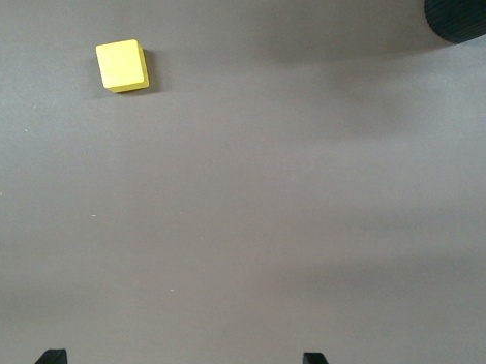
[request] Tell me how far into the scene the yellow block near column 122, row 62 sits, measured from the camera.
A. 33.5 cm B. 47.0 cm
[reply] B. 47.0 cm
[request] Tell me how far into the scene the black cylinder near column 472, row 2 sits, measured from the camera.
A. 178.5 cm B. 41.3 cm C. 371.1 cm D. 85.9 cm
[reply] B. 41.3 cm
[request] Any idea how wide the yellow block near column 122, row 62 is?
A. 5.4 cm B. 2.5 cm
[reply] A. 5.4 cm
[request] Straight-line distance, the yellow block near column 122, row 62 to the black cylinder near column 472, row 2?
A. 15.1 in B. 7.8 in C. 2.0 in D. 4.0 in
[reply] A. 15.1 in
